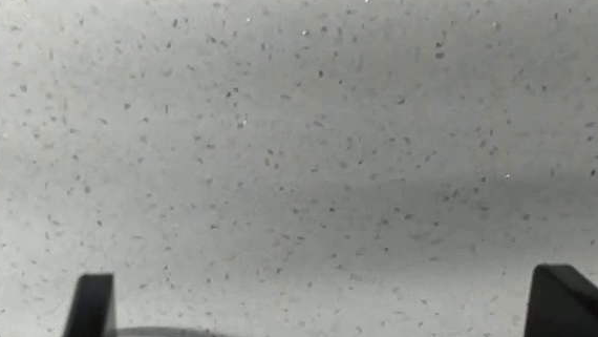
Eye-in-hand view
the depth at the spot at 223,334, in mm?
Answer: about 361 mm
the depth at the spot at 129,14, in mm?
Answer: about 303 mm
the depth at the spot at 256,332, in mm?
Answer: about 364 mm
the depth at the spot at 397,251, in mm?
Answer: about 360 mm
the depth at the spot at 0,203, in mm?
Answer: about 321 mm
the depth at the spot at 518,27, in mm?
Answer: about 332 mm
